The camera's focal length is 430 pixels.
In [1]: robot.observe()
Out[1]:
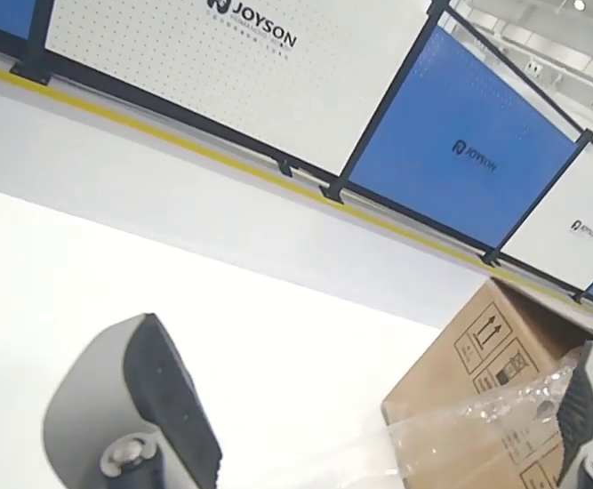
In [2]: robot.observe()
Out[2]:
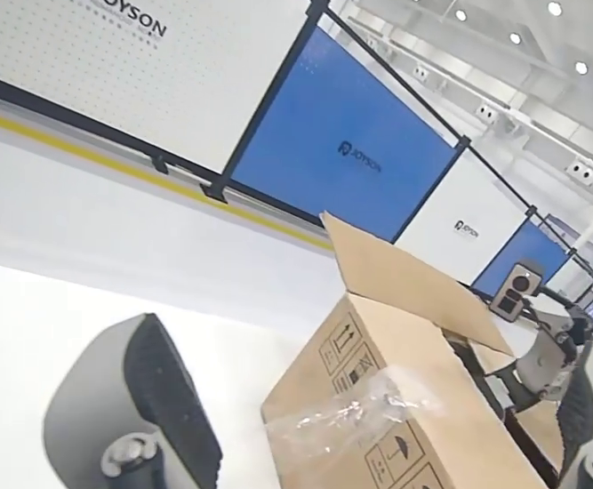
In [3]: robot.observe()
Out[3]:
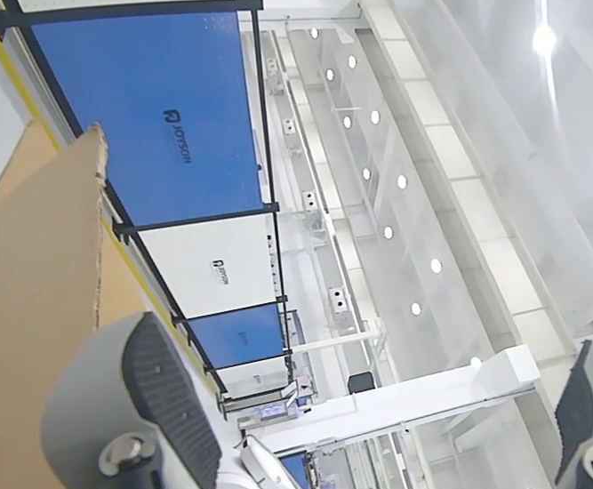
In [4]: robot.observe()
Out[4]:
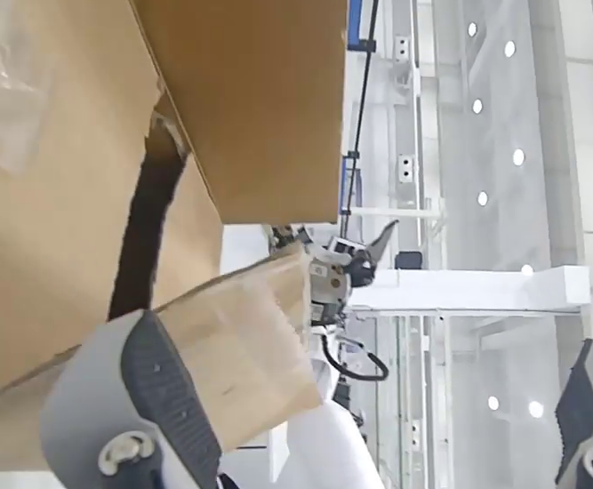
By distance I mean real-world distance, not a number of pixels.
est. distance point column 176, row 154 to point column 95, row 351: 0.3 m
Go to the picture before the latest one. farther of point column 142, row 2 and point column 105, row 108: Point column 105, row 108
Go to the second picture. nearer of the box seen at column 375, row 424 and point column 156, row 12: The box seen at column 375, row 424
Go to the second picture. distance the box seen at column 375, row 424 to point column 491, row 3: 8.5 m
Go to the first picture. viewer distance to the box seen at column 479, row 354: 0.3 m
